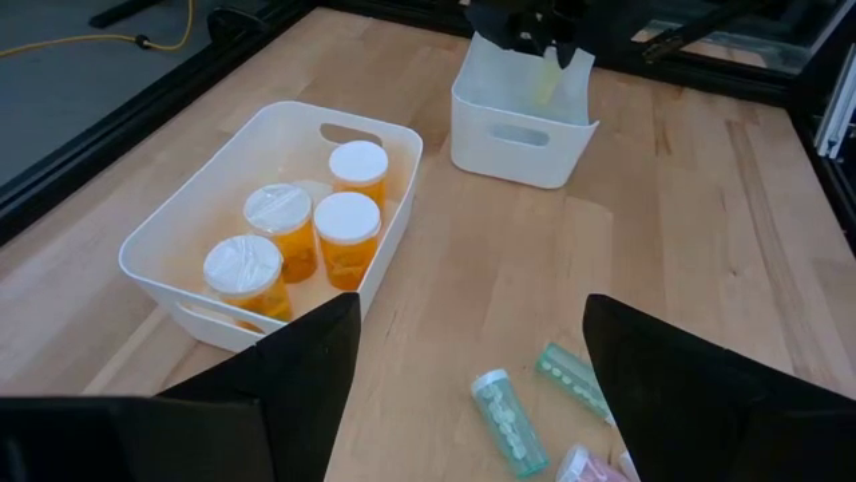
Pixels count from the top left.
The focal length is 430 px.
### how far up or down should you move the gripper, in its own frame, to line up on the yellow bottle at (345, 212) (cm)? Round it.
Move the gripper 3 centimeters down.

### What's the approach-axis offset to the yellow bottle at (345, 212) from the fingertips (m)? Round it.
0.20 meters along the approach axis.

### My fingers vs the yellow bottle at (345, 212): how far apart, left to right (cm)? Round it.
My estimate is 7 centimeters to the left.

